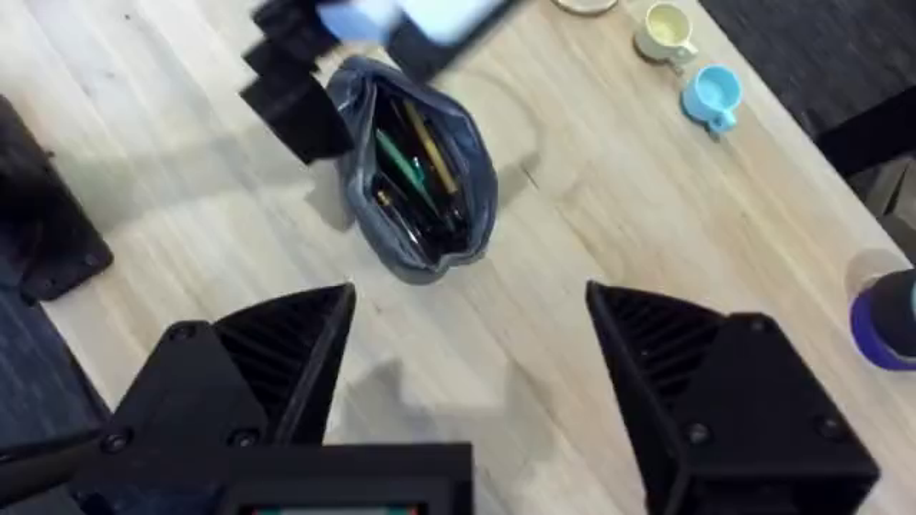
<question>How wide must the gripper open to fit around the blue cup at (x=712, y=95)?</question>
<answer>About 5.9 centimetres, judging by the image.</answer>
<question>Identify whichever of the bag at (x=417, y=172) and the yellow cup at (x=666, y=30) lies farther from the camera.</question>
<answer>The yellow cup is deeper.</answer>
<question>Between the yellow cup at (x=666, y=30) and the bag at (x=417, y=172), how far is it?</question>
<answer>I get 33.9 centimetres.</answer>
